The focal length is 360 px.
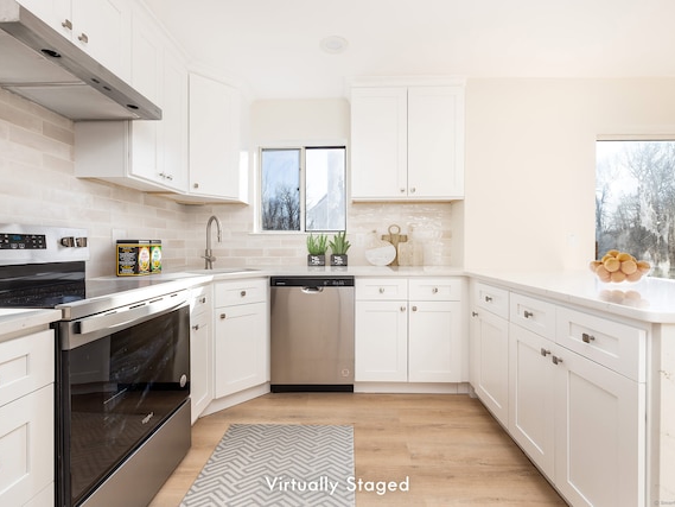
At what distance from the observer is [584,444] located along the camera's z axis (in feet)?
4.21

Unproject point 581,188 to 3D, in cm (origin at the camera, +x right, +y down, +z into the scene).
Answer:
(194, -52, 287)

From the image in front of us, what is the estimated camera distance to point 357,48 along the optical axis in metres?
2.43

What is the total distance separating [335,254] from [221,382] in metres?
1.35

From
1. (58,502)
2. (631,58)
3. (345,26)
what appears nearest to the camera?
(58,502)

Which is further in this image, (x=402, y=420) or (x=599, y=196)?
(x=599, y=196)

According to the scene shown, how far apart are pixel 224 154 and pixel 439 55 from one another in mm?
1725

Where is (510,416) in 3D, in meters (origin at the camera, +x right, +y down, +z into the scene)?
(0.90, 0.85, 1.88)

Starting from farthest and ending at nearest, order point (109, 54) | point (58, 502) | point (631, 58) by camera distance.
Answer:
1. point (631, 58)
2. point (109, 54)
3. point (58, 502)

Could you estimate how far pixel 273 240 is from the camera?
324 cm

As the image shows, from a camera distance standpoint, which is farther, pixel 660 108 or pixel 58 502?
pixel 660 108

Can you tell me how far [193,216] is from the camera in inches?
126

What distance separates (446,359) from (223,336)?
157cm

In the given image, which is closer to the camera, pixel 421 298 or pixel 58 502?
pixel 58 502

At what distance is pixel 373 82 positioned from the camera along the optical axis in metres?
2.84

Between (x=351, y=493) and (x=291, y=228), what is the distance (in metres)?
2.21

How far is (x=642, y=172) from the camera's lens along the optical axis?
2945 mm

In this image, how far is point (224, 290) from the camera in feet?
7.74

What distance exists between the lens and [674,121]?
285 centimetres

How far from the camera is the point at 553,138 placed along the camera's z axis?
9.46 feet

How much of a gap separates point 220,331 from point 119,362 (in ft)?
3.39

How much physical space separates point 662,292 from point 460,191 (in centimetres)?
165

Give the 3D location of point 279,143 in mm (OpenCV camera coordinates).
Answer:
(-525, -997, 3257)
